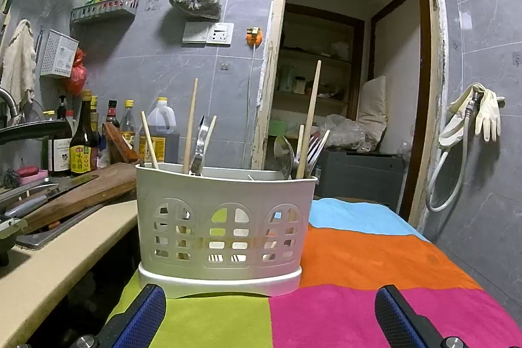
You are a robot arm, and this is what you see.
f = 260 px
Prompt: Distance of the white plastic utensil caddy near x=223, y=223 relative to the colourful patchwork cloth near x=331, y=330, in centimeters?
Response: 14.2cm

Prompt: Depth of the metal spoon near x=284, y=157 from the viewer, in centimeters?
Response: 28.4cm

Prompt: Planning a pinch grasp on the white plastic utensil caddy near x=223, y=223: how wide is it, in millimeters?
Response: 175mm

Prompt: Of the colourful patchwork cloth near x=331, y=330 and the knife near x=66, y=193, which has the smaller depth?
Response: the colourful patchwork cloth

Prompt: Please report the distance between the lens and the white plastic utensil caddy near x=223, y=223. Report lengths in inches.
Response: 9.3in

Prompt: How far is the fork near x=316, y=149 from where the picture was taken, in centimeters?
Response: 29.6cm

